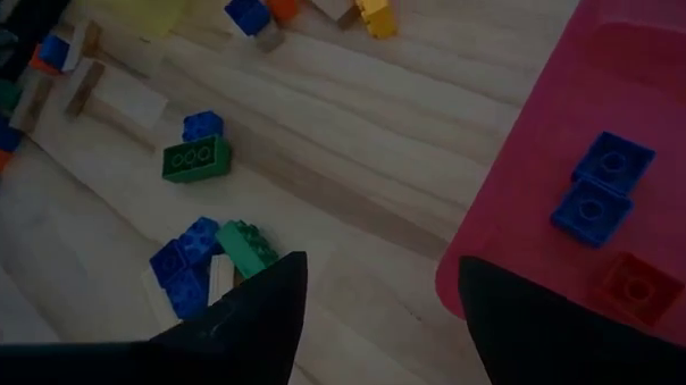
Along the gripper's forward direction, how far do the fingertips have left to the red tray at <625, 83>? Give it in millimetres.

It's 176 millimetres.

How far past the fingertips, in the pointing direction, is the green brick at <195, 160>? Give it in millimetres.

245 millimetres ahead.

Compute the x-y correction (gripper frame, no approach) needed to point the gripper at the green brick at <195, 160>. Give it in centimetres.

To line the gripper up with the green brick at <195, 160> in its own frame, it should move 15.9 centimetres left and 3.0 centimetres down.

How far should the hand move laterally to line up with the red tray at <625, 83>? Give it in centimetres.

18.2 centimetres right or so.

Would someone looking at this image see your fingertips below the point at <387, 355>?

No.

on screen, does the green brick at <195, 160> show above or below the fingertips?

In the picture, the green brick at <195, 160> is above the fingertips.

